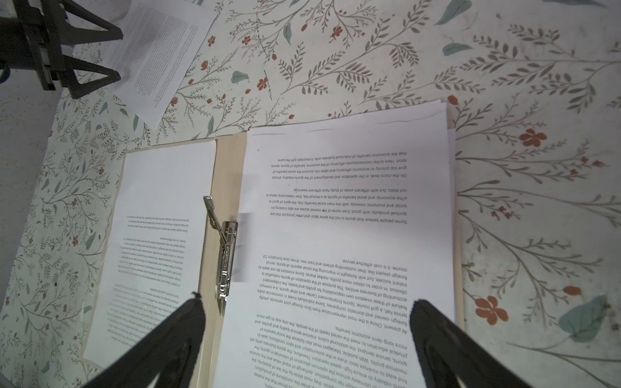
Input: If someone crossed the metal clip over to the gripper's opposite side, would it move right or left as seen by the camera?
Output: Right.
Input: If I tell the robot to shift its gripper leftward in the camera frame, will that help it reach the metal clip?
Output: Yes.
